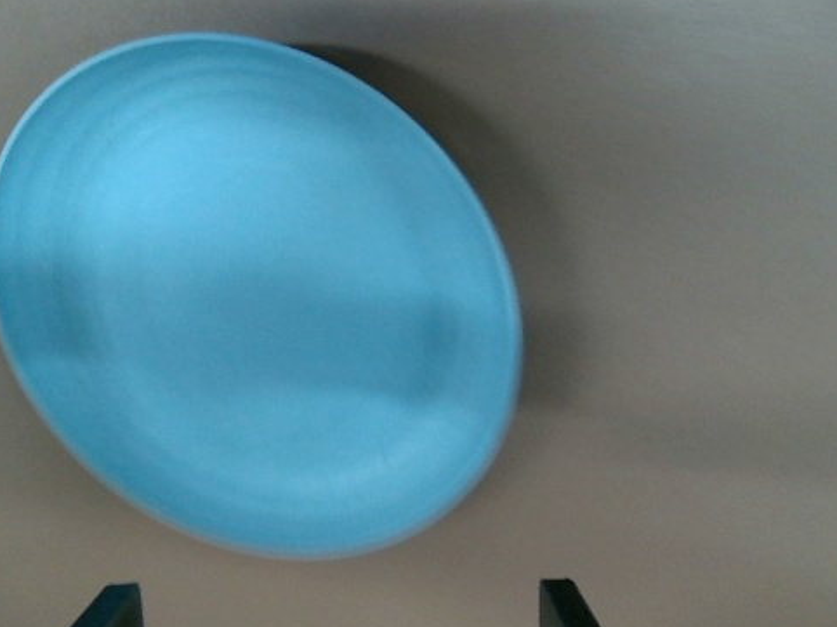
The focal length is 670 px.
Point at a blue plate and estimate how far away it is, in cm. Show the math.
Position in the image: (250, 289)
Edge pixels: (47, 91), (457, 501)
Span in pixels = sqrt((457 - 47)^2 + (501 - 91)^2) = 580 px
True span: about 20.7 cm
Distance from the camera = focal length * true span / span in pixels = 670 * 20.7 / 580 = 23.9 cm
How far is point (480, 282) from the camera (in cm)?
22.7
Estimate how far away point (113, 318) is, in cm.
26.8
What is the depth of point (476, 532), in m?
0.289
